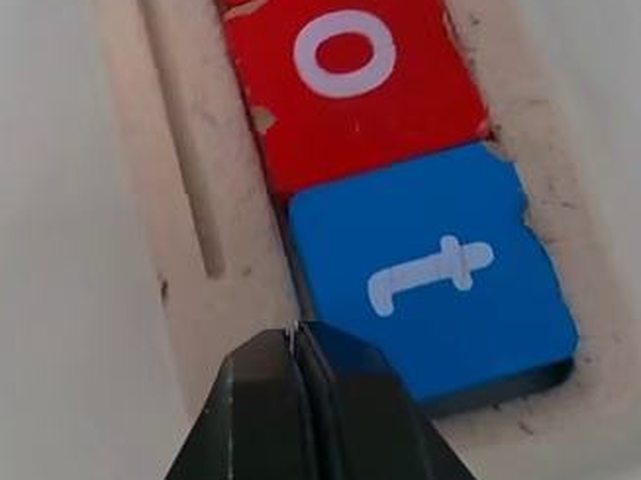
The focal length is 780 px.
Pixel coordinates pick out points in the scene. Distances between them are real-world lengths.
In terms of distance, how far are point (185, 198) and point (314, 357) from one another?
1.30 inches

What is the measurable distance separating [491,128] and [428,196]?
13mm

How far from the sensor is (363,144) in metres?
0.104

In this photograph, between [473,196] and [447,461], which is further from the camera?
[473,196]

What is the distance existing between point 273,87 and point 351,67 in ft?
0.035

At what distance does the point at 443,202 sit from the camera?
0.332ft

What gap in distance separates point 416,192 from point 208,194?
2.8 centimetres

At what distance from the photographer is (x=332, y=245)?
0.100m

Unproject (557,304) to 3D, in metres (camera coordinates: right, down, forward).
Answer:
(0.029, 0.008, 0.097)

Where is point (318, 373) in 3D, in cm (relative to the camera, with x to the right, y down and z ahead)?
(0.0, 1.4, 8.1)

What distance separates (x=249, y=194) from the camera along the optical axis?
10.6 centimetres

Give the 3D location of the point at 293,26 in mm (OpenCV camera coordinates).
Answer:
(-4, -29, 106)

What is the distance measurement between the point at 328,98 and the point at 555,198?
0.033 m

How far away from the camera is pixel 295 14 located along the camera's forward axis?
107 mm

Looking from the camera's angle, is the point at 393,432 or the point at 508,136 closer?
the point at 393,432

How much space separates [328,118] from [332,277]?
0.071 ft

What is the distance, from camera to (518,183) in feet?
0.338

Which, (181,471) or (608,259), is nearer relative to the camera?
(181,471)

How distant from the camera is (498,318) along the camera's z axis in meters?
0.096

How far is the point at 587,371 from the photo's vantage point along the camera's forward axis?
0.318 ft

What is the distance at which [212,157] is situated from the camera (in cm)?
10.8
